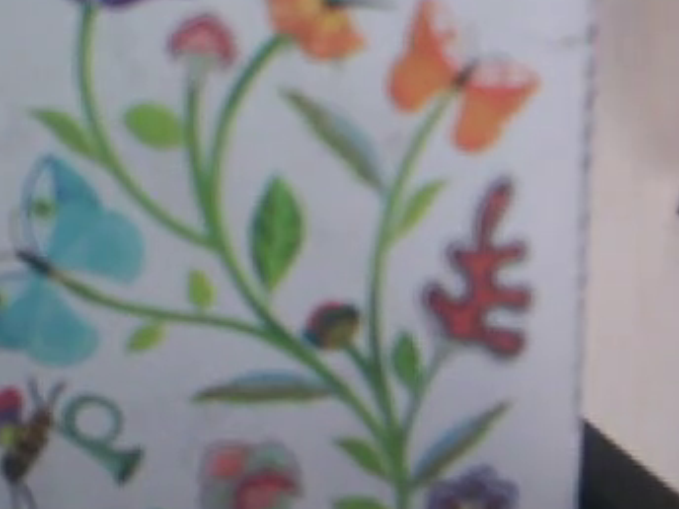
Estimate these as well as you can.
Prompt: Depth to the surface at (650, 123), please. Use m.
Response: Looks like 0.151 m.

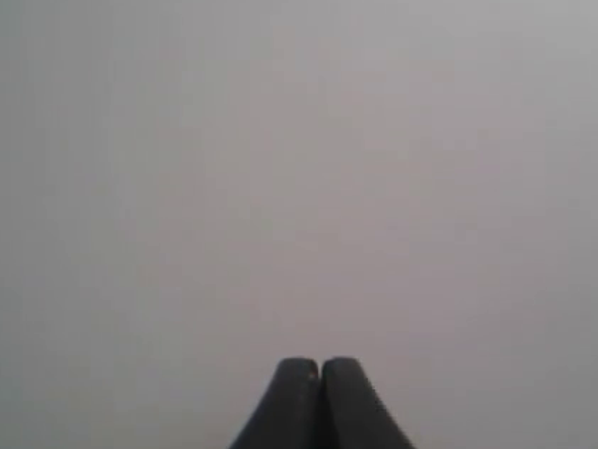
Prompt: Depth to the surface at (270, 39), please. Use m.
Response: Looks like 0.334 m.

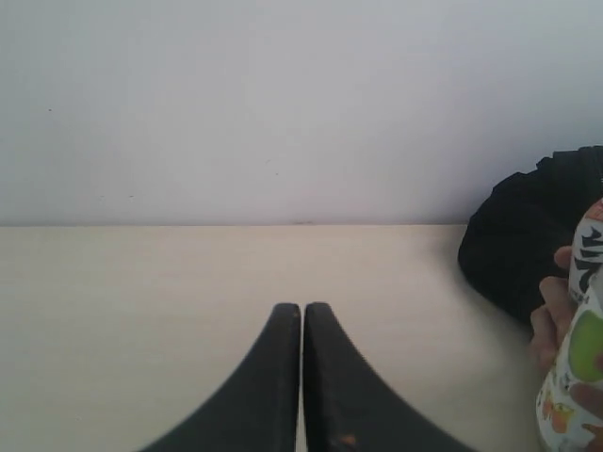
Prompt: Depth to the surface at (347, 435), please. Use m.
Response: Looks like 0.064 m.

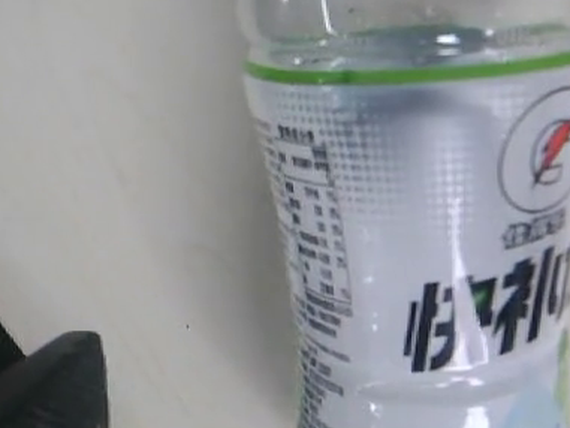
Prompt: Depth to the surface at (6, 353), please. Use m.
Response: Looks like 0.234 m.

